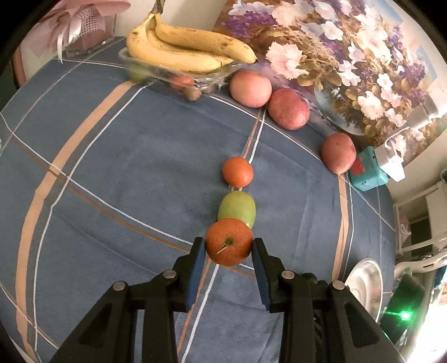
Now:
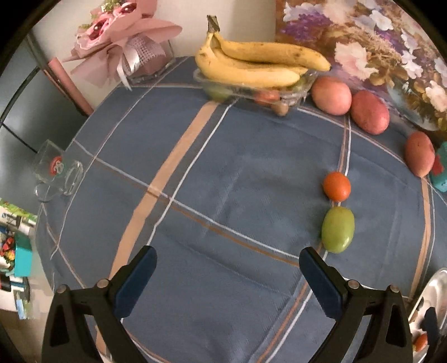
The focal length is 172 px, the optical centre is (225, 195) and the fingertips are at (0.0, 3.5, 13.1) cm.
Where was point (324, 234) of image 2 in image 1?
[220, 219]
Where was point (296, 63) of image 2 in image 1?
[221, 52]
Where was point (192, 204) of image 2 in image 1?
[87, 184]
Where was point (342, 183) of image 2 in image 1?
[244, 169]
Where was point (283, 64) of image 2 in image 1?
[209, 52]
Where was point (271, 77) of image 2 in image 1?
[191, 62]
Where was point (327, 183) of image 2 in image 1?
[226, 168]
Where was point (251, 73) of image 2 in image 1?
[173, 55]
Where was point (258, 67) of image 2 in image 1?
[183, 51]
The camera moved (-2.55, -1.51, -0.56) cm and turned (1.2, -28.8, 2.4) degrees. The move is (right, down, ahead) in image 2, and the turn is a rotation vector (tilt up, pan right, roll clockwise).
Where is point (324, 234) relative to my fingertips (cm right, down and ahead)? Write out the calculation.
In image 1: (220, 219)
Lens distortion: too large to triangulate
Estimated depth ≈ 15.6 cm
Right of the camera ≈ 10.4 cm
Down from the camera ≈ 4.1 cm
Offset = (right, down, depth) - fingertips = (10.4, 4.1, 15.6) - (0.0, 3.5, 13.1) = (10.4, 0.6, 2.5) cm
If I closed now, would that point be between the fingertips? no
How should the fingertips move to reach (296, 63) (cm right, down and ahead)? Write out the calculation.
In image 1: (221, 52)
Lens distortion: too large to triangulate
Estimated depth ≈ 18.2 cm
Right of the camera ≈ 10.4 cm
Down from the camera ≈ -19.6 cm
Offset = (right, down, depth) - fingertips = (10.4, -19.6, 18.2) - (0.0, 3.5, 13.1) = (10.4, -23.1, 5.1) cm
If I closed now, would that point be between the fingertips? no
